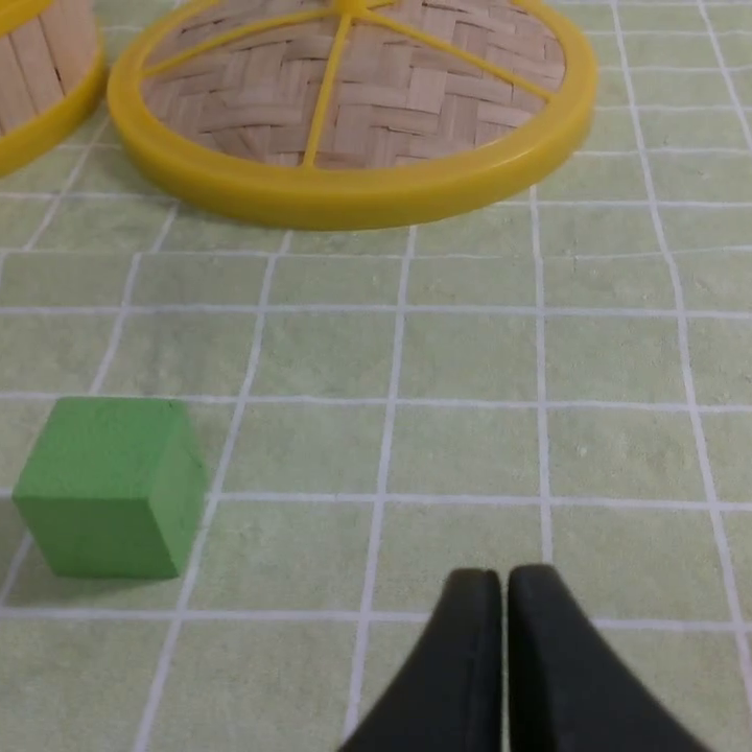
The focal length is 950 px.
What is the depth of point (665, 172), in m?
0.400
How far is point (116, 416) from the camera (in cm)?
25.0
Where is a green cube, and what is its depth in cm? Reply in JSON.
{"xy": [110, 489], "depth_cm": 23.2}
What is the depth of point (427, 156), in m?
0.375
